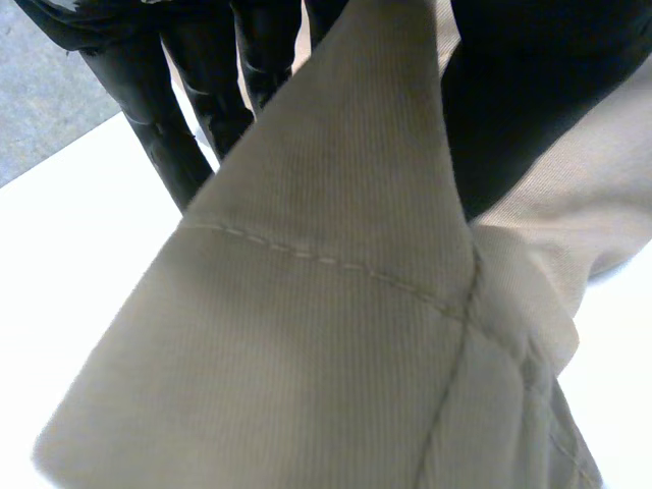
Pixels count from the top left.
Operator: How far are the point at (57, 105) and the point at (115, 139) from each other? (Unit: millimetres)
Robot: ~141 mm
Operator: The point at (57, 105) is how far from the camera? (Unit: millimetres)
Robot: ~586 mm
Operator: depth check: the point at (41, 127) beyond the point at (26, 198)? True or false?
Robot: true
